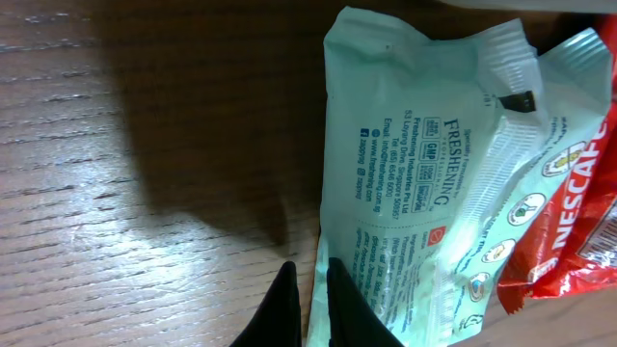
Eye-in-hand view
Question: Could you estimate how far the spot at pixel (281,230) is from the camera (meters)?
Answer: 0.098 meters.

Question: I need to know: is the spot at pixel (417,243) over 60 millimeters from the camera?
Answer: Yes.

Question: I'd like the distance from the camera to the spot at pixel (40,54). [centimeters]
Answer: 6.1 centimeters.

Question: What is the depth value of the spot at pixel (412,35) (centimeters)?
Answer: 6.9 centimeters.

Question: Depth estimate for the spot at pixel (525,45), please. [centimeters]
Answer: 7.3 centimeters.

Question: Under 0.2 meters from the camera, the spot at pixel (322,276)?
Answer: Yes.

